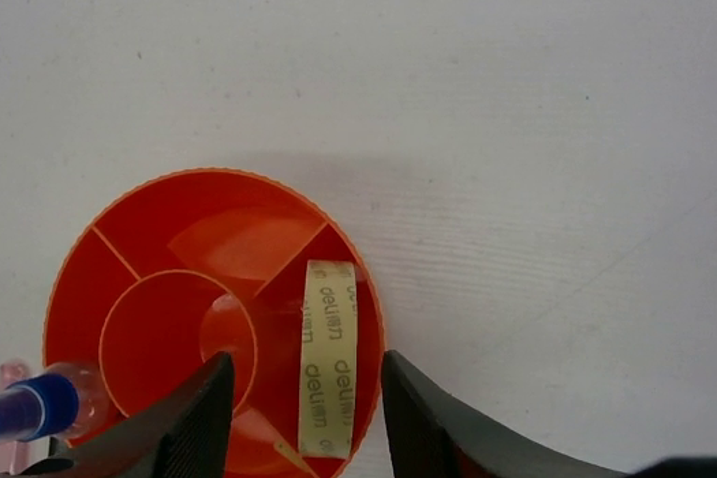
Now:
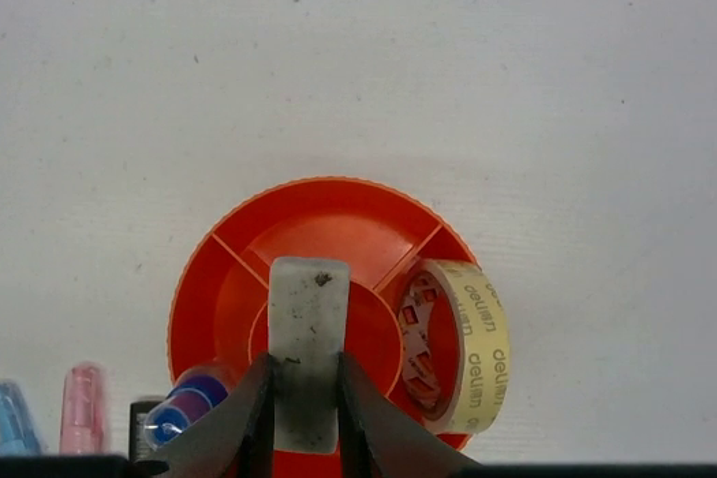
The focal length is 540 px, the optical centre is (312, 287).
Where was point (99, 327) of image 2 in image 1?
[31, 324]
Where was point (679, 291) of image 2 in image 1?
[649, 314]
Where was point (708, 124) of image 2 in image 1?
[688, 123]
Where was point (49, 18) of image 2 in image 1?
[6, 17]
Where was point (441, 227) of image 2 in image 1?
[326, 225]
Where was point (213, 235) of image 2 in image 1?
[93, 228]
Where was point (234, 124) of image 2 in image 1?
[171, 121]
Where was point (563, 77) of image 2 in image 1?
[520, 70]
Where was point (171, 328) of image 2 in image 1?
[44, 323]
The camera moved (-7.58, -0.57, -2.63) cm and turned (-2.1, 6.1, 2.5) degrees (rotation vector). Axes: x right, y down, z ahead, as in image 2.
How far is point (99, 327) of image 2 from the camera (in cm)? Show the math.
Same point in image 1: (31, 324)
Lens distortion: small
Corrected for the turn = (31, 324) rotated by (2.1, -6.1, -2.5) degrees = (-44, 320)
Shift in x = -44 - 99 = -143 px
Pixels from centre = -44 - 312 = -356 px
Depth = (focal length · move right - pixels from centre · move ahead) / shift = (540 · (-7.58) - (-356) · (-2.63)) / (-143) = (-4093.2 - 936.28) / (-143) = -5029.48 / (-143) = 35.2 cm
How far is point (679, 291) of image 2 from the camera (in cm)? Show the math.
Same point in image 1: (649, 314)
Lens distortion: small
Corrected for the turn = (649, 314) rotated by (2.1, -6.1, -2.5) degrees = (574, 281)
Shift in x = 574 - 679 = -105 px
Pixels from centre = 574 - 312 = 262 px
Depth = (focal length · move right - pixels from centre · move ahead) / shift = (540 · (-7.58) - 262 · (-2.63)) / (-105) = (-4093.2 - (-689.06)) / (-105) = -3404.14 / (-105) = 32.4 cm
